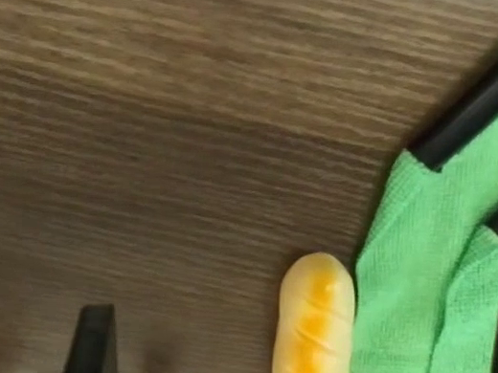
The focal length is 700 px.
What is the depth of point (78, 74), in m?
0.268
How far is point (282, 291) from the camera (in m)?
0.297
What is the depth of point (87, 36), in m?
0.263
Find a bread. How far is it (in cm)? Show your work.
Pixel: (311, 361)
Opposite edges: (272, 357), (349, 362)
Size in pixels = √((349 − 272)² + (362 − 357)²) = 77 px
Actual size ≈ 3.3 cm
Depth = focal length × actual size ÷ size in pixels = 700 × 3.3 ÷ 77 = 30.0 cm
